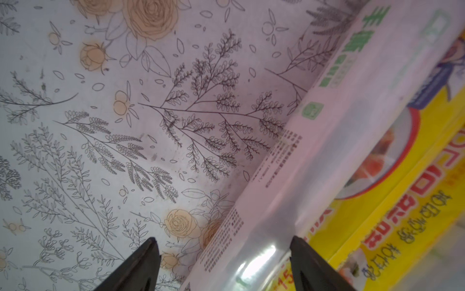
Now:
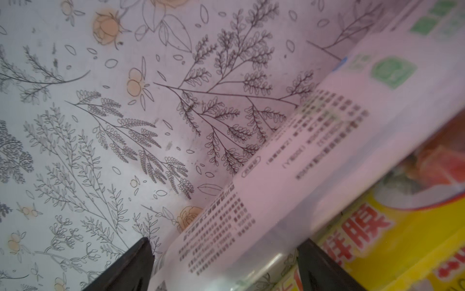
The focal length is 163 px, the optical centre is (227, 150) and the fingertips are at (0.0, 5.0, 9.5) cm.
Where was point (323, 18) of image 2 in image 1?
[276, 51]
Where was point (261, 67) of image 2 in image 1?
[230, 89]
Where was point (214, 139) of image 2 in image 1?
[194, 150]
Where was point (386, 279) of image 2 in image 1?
[330, 253]
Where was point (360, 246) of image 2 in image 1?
[312, 230]
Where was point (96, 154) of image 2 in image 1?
[85, 168]
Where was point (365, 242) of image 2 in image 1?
[315, 227]
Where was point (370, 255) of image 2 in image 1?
[318, 235]
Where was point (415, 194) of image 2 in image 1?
[346, 187]
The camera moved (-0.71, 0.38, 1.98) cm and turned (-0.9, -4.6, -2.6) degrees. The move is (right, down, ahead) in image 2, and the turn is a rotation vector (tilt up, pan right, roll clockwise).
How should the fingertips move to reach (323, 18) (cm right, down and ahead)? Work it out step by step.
Match in image 1: (276, 51)
Lens distortion: small
With the camera's turn undone = (276, 51) rotated by (0.9, 4.6, 2.6) degrees = (296, 47)
Shift in y = 47 − 18 = 29 px
Pixels from centre = 47 − 150 = -103 px
Depth = (focal length × move down − pixels from centre × move ahead) / shift = (163 × 0.38 − (-103) × 1.98) / 29 = (61.94 − (-203.94)) / 29 = 265.88 / 29 = 9.2 cm
Right of the camera ≈ 5.5 cm
Down from the camera ≈ -7.0 cm
From the fingertips = (right, down, depth) − fingertips = (5.5, -7.0, 9.2) − (0.0, 5.0, 9.5) = (5.5, -12.0, -0.3) cm
Would closing now pinch that exact spot? no
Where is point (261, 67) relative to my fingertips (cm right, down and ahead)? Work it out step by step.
Match in image 1: (230, 89)
Lens distortion: small
With the camera's turn undone = (230, 89) rotated by (0.9, 4.6, 2.6) degrees = (246, 86)
Shift in y = 86 − 67 = 19 px
Pixels from centre = 86 − 150 = -64 px
Depth = (focal length × move down − pixels from centre × move ahead) / shift = (163 × 0.38 − (-64) × 1.98) / 19 = (61.94 − (-126.72)) / 19 = 188.66 / 19 = 9.9 cm
Right of the camera ≈ 2.1 cm
Down from the camera ≈ -4.8 cm
From the fingertips = (right, down, depth) − fingertips = (2.1, -4.8, 9.9) − (0.0, 5.0, 9.5) = (2.1, -9.8, 0.4) cm
Would closing now pinch that exact spot? no
